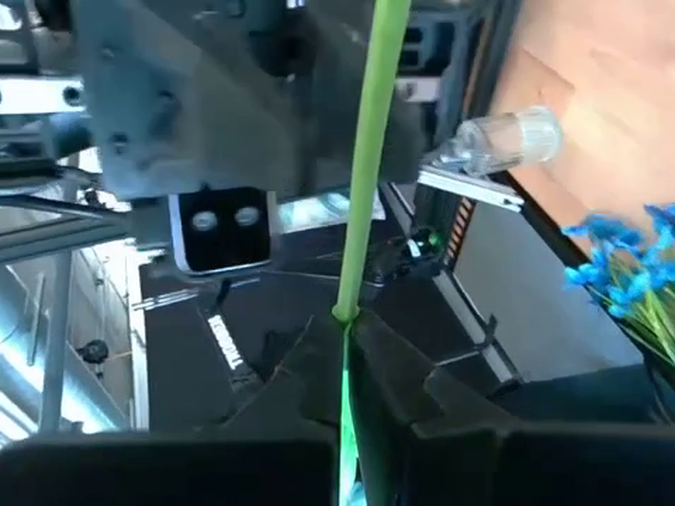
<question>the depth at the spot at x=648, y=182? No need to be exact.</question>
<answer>42 cm</answer>
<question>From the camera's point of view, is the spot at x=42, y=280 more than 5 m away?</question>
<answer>no</answer>
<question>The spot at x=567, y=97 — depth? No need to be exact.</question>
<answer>48 cm</answer>
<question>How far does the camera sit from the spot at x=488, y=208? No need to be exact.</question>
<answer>70 cm</answer>
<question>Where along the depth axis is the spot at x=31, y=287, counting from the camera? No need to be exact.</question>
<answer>256 cm</answer>
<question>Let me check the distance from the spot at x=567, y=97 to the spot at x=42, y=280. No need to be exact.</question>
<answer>293 cm</answer>
